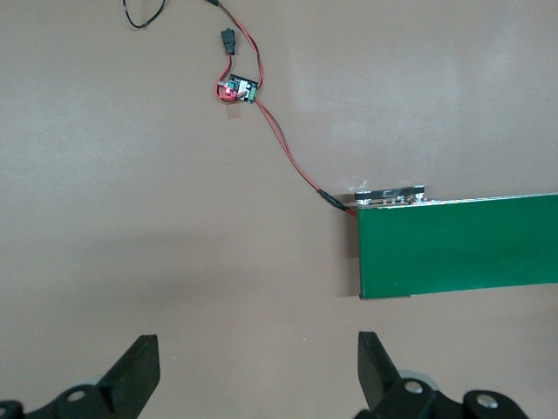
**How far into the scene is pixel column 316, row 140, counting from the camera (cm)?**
About 58.7 cm from the camera.

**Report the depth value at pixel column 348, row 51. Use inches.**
22.3 in from the camera.

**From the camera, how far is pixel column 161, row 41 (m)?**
Approximately 0.560 m.

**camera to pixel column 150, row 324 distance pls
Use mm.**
About 630 mm from the camera.

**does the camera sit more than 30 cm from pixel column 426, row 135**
Yes.

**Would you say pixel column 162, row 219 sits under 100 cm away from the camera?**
Yes.

